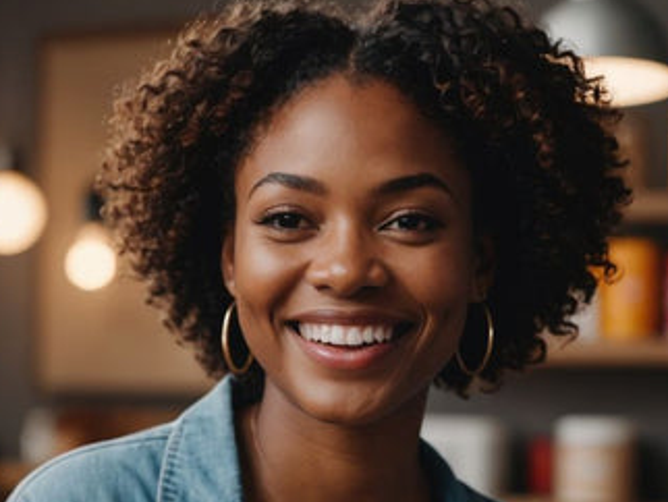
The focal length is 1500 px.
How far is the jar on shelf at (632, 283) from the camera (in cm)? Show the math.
Edge pixels: (628, 236), (628, 342)
Actual size ~ 24.8 cm
Apparent size = 342 - 236 = 106 px
Distance = focal length * actual size / apparent size = 1500 * 24.8 / 106 = 350.9 cm
